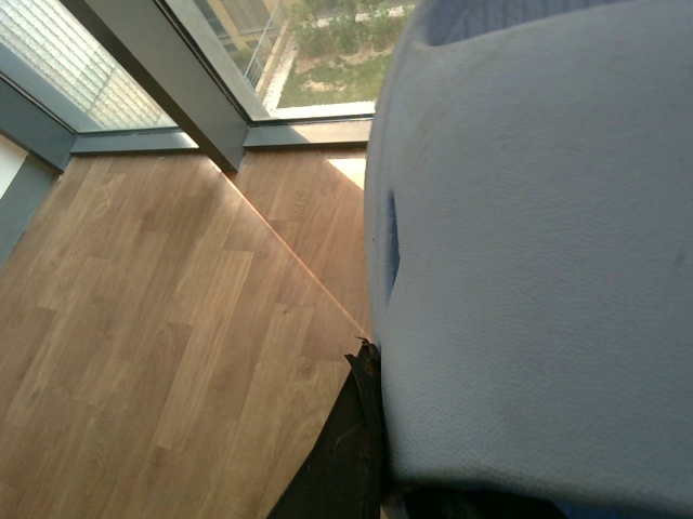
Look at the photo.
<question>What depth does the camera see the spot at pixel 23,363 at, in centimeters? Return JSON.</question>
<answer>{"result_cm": 116.3}</answer>
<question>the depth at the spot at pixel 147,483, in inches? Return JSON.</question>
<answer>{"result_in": 34.9}</answer>
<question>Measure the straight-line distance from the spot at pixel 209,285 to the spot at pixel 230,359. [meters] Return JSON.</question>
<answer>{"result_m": 0.212}</answer>
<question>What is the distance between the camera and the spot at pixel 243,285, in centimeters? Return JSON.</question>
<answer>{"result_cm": 103.5}</answer>
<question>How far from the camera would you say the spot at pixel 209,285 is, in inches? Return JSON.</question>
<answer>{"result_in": 42.1}</answer>
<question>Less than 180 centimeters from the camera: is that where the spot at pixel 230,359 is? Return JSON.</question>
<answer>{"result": true}</answer>
